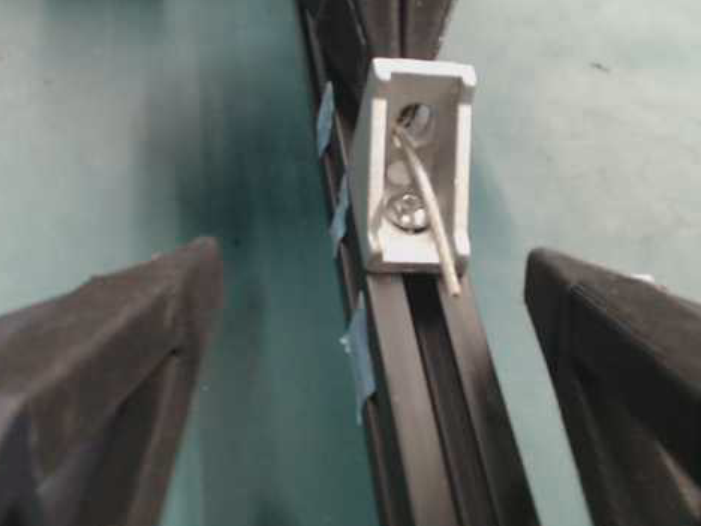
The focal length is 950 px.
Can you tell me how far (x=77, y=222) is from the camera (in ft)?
0.716

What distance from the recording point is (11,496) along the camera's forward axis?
9.3cm

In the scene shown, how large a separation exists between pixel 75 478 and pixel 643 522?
0.248 ft

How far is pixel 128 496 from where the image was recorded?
13.0cm

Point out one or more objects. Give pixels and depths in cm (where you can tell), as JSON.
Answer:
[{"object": "fitting", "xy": [412, 162], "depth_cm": 18.3}, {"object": "wire", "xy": [433, 212]}, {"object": "black rail", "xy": [433, 370], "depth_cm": 16.6}]

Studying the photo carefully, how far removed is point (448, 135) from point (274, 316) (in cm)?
5.8

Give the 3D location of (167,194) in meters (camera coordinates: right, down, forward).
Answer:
(-0.044, -0.017, 0.229)

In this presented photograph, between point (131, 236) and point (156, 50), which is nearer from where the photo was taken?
point (131, 236)

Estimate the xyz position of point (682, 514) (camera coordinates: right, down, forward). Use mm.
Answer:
(42, 32, 122)

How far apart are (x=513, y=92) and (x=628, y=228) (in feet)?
0.195

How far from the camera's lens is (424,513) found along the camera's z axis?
0.140 meters

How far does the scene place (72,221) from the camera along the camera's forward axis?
218 mm

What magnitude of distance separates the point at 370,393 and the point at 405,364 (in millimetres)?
11

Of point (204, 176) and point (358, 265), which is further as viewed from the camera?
point (204, 176)

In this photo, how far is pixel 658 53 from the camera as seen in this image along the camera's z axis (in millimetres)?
314

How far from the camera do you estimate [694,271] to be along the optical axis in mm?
243

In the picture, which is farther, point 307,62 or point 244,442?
point 307,62

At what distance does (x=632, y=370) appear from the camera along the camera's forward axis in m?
0.119
